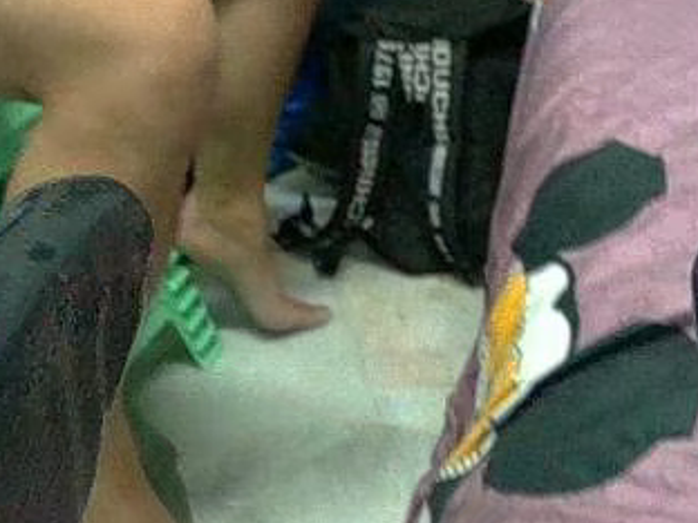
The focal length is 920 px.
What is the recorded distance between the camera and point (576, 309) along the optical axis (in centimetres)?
40.6

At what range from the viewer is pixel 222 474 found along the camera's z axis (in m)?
0.935

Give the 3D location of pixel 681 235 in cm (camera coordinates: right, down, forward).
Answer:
(15.3, -1.2, 41.1)

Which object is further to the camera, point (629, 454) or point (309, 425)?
point (309, 425)

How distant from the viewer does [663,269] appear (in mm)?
394

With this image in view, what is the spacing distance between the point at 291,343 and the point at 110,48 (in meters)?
0.577

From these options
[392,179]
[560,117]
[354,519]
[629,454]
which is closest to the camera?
[629,454]

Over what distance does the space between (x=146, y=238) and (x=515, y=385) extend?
12.69 inches

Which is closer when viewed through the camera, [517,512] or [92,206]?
[92,206]

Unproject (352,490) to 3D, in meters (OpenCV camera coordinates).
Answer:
(0.003, 0.218, 0.886)

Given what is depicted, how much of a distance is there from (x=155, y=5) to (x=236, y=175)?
400 millimetres

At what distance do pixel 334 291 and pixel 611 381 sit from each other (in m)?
0.788

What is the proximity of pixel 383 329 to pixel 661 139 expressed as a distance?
606 mm

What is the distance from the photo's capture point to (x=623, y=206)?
45.0 centimetres

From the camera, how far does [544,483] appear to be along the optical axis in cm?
33.0

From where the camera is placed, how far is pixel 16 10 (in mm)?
545

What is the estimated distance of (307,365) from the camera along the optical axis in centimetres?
103.5

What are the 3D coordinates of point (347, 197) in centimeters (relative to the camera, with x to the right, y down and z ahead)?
(-0.2, -8.0, 111.5)

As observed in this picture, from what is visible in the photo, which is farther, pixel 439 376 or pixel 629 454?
pixel 439 376

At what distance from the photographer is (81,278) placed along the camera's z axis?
82 mm

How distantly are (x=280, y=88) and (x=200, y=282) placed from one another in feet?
1.163

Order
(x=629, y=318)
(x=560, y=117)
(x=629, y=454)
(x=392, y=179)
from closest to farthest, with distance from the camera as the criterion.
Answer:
(x=629, y=454)
(x=629, y=318)
(x=560, y=117)
(x=392, y=179)

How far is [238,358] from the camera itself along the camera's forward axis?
1071 mm
